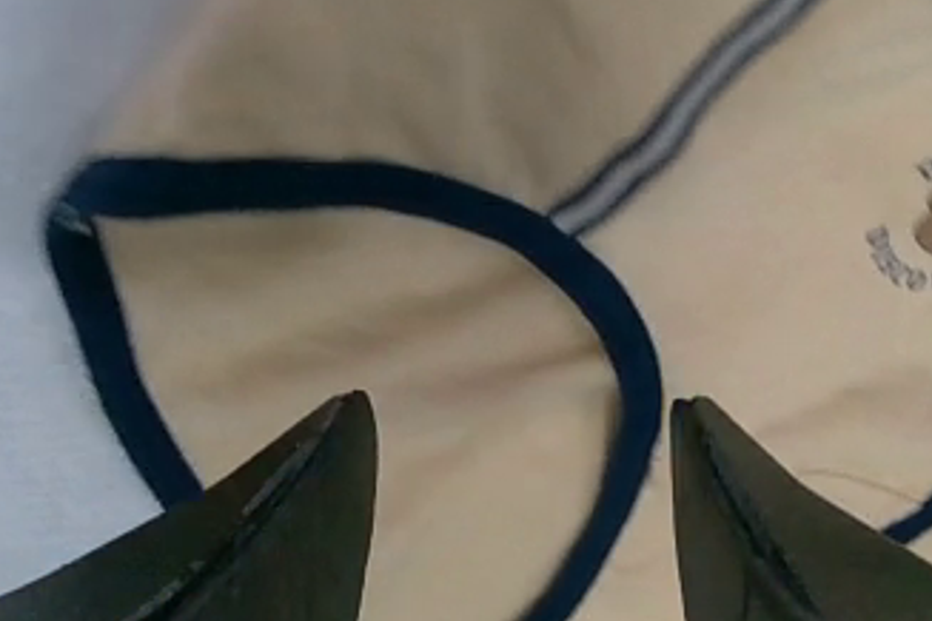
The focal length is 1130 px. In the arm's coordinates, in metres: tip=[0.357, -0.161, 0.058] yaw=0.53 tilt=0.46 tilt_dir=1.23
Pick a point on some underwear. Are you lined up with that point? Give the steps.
Underwear: at (611, 81)
Spot straight below the gripper: (441, 246)
Gap right in the image ≈ 0.029 m
Gap up in the image ≈ 0.025 m
Image right, in the arm's axes = (cos(yaw), sin(yaw)) = (cos(0.53), sin(0.53)) = (0.863, 0.506)
Image up, in the arm's axes = (-sin(yaw), cos(yaw)) = (-0.506, 0.863)
Move = gap right × image right + gap up × image up = 0.029 × (0.863, 0.506) + 0.025 × (-0.506, 0.863) = (0.012, 0.036) m
New position = tip + move = (0.357, -0.161) + (0.012, 0.036) = (0.369, -0.125) m
Distance to move = √(0.012² + 0.036²) = 0.038 m
Lined up (within 0.02 m)? 0.038 ≥ 0.02, so no
